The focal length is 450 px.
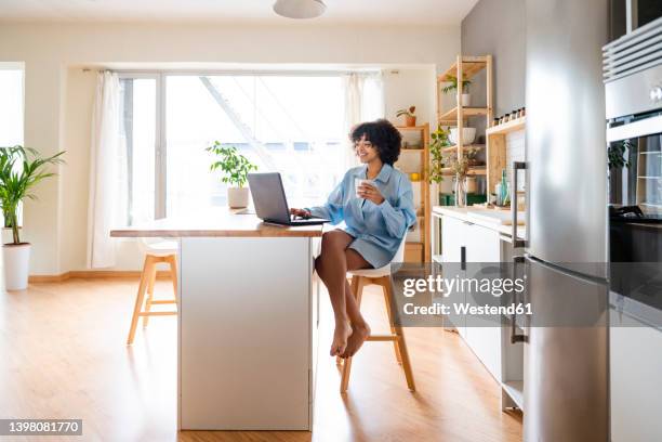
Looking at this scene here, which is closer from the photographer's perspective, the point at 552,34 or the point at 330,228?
the point at 552,34

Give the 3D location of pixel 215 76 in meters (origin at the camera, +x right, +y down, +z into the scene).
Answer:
(-1.33, -1.67, 5.17)

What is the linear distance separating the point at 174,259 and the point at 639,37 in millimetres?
2788

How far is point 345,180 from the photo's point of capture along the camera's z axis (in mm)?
2557

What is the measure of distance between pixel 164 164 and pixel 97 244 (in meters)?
1.16

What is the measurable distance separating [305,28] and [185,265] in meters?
3.73

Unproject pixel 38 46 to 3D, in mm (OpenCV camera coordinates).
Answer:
(-3096, -1849, 4746)

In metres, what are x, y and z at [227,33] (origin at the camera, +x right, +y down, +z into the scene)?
(-1.10, -1.99, 4.77)

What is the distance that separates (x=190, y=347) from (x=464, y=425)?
117cm

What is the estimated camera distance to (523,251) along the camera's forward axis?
188 centimetres

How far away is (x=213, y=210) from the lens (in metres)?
2.96

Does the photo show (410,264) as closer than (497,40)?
No

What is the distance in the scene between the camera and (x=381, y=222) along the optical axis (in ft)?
7.47

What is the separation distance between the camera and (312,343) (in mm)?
1802

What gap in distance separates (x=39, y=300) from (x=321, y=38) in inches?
147

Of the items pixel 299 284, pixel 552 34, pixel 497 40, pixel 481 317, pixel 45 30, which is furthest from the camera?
pixel 45 30

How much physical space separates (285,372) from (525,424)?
89 cm

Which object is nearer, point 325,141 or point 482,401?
point 482,401

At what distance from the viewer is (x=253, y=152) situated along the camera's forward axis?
207 inches

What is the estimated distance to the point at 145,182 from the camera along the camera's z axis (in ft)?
17.1

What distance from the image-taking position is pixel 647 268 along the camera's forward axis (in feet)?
3.36

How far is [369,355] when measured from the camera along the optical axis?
2686mm

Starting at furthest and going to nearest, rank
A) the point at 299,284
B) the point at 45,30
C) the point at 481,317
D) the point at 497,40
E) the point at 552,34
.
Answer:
the point at 45,30, the point at 497,40, the point at 481,317, the point at 299,284, the point at 552,34
